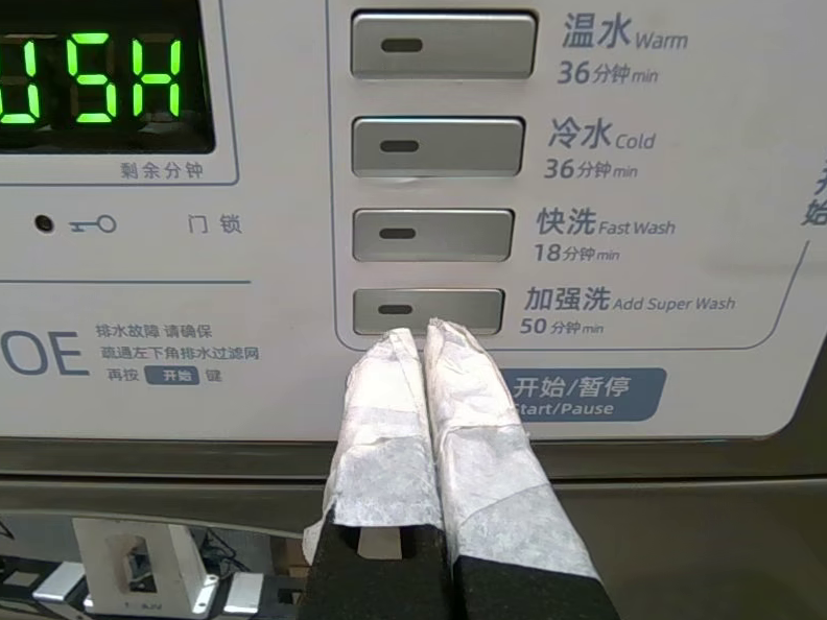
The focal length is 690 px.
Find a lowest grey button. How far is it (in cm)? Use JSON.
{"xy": [387, 307], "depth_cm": 13.7}
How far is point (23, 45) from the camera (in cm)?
11.2
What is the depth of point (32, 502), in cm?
16.7
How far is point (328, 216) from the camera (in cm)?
12.7
